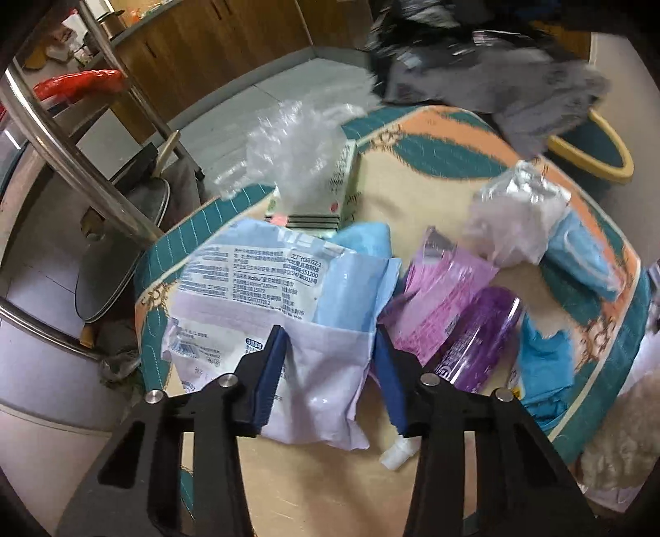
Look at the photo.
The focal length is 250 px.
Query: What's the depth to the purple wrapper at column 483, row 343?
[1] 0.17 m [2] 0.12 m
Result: [2]
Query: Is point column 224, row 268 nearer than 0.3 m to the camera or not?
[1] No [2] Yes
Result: [2]
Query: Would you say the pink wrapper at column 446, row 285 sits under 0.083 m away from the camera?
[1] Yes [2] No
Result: [2]
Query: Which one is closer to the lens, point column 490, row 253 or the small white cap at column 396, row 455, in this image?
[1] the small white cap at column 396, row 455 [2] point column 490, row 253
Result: [1]
